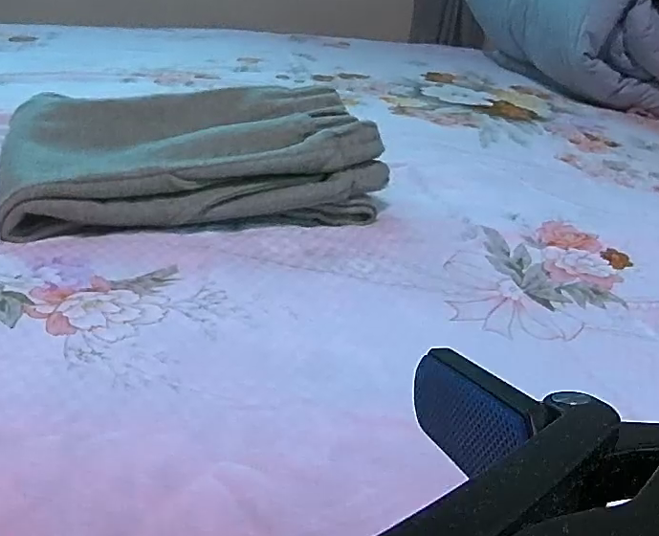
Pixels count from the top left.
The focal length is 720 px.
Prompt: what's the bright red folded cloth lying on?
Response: the folded cloth is greyish brown, not red, and it's on a bed

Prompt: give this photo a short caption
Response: folded clothing on a floral bedsheet

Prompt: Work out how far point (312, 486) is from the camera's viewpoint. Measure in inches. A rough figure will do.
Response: 11 in

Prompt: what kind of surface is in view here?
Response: a bed with a flower-patterned sheet

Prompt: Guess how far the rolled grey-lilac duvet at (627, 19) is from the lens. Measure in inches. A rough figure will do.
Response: 42 in

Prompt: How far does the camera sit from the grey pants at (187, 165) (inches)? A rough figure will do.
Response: 19 in

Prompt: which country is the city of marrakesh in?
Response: morocco

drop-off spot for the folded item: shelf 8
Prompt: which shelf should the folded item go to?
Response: shelf 8

